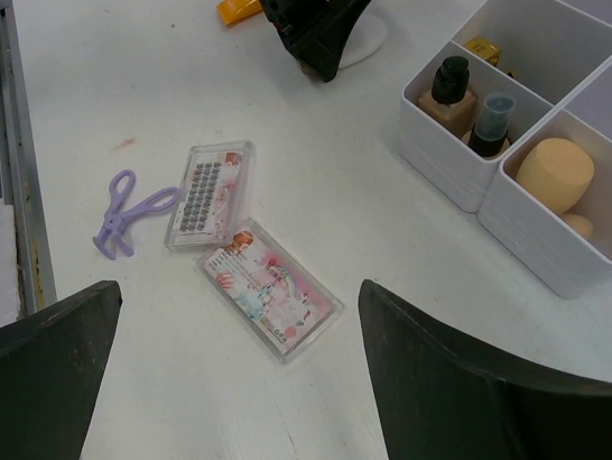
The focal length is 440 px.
<question>how wide the tan sponge near column 554, row 171 is?</question>
<answer>4.1 cm</answer>
<question>Work out how far the tan sponge near column 554, row 171 is from the camera's viewpoint.</question>
<answer>27.1 cm</answer>
